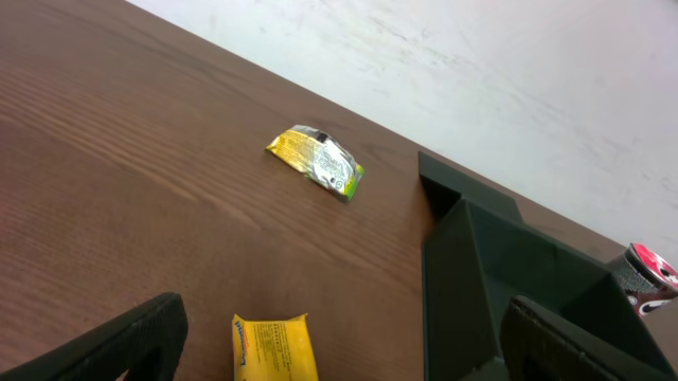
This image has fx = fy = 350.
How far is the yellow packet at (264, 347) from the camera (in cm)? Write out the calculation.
True span: about 5.0 cm
Edge pixels: (233, 348), (311, 347)
Span in the image = sqrt((311 - 233)^2 + (348 - 347)^2) = 78 px
Depth = focal length * true span / span in the image = 350 * 5.0 / 78 = 22.4 cm
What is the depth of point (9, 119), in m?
0.293
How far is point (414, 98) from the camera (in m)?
0.606
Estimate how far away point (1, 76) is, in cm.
32.5
